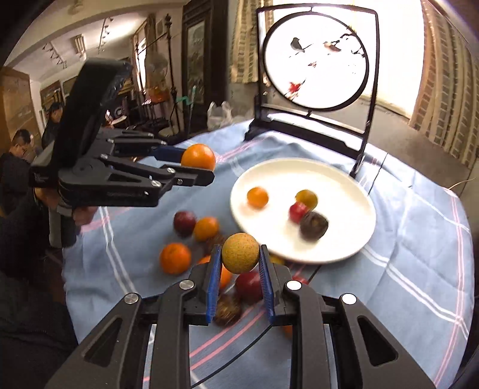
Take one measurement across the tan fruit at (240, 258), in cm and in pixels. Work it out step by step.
Physical size: about 2.7 cm
Opposite edges: (240, 232), (240, 274)
Size in the image = 274 - 232 = 42 px
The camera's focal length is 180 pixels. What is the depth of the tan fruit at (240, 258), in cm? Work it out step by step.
Distance = focal length * physical size / size in the image = 180 * 2.7 / 42 = 11.6 cm
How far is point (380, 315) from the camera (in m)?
0.16
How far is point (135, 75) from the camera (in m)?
2.97
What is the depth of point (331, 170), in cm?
36.0
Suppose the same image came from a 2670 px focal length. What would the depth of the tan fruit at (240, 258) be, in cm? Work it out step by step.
Distance = focal length * physical size / size in the image = 2670 * 2.7 / 42 = 171.6 cm
